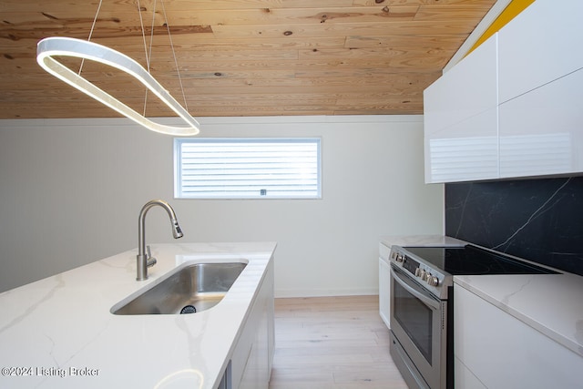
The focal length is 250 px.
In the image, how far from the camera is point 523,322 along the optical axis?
85cm

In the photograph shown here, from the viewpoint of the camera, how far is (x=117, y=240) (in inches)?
121

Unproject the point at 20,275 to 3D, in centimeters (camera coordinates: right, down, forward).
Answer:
(-334, 100, 307)

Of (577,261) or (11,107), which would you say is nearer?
(577,261)

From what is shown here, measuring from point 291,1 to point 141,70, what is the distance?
129 centimetres

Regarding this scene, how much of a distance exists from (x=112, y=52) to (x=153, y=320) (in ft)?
2.97

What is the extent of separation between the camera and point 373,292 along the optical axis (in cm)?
303

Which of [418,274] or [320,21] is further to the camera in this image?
[320,21]

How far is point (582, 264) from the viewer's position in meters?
1.20

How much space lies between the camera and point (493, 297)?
0.97 meters

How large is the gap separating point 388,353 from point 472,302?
3.76ft

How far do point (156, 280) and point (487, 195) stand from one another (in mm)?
2184

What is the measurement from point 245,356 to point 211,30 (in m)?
2.18

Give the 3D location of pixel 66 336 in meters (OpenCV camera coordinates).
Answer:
(-0.62, 0.39, 0.68)

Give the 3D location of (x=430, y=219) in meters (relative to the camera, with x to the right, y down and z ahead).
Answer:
(1.71, 0.30, 3.06)

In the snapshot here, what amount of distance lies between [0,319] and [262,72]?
89.6 inches

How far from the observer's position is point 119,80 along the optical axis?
2410 mm

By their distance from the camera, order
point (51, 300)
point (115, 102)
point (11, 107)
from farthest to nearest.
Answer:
point (11, 107) → point (115, 102) → point (51, 300)

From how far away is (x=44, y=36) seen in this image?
6.39ft

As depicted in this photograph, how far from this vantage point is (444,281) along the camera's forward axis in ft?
3.95

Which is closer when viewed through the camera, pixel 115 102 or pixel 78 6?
pixel 115 102

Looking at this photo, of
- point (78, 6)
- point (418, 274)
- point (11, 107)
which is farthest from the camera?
point (11, 107)

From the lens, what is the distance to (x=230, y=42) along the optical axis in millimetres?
2033
